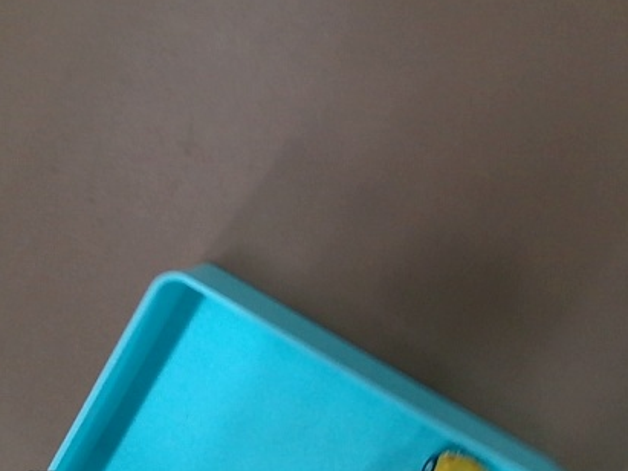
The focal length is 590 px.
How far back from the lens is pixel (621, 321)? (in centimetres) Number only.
42.4

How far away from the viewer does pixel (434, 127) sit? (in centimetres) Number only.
40.4

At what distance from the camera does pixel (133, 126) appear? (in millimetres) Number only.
396

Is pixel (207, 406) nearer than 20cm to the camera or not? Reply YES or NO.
NO

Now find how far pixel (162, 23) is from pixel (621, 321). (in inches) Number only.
14.7

